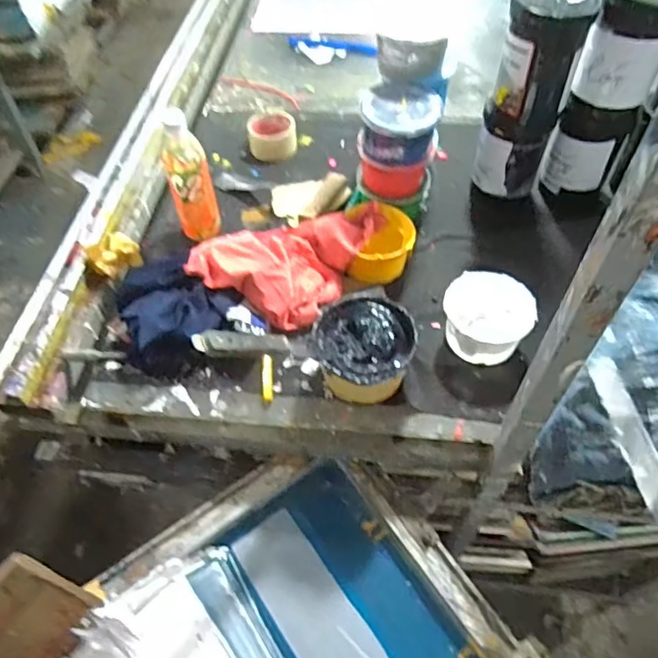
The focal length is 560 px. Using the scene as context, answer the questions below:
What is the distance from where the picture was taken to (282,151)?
1.05 metres

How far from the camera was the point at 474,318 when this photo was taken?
799mm

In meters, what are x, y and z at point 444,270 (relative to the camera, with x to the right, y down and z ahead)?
(0.181, -0.091, 0.872)

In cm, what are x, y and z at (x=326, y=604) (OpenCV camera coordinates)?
(-0.4, 34.6, 70.1)

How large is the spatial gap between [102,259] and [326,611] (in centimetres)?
59.8

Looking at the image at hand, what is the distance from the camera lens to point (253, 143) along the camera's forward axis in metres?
1.04

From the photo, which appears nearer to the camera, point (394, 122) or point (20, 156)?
point (394, 122)

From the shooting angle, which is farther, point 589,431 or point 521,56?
point 521,56

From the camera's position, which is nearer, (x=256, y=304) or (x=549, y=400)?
(x=549, y=400)

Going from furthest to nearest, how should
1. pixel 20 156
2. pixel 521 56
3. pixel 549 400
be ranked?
pixel 20 156
pixel 521 56
pixel 549 400

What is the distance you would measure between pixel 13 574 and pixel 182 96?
106.8 cm

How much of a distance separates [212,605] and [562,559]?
0.81 m

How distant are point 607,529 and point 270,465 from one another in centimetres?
80.6

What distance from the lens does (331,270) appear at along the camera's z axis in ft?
2.80

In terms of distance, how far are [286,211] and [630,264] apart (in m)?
0.64

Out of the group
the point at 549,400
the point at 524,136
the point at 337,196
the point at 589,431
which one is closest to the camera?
the point at 549,400

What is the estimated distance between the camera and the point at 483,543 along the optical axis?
1167mm

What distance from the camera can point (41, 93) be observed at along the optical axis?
86.63 inches

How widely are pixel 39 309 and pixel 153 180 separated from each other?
1.160 feet

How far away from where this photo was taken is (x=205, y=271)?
784mm

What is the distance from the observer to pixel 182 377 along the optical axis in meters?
0.77

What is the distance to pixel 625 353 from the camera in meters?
0.70

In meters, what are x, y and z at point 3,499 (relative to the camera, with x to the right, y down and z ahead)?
(-0.959, 0.504, 1.645)
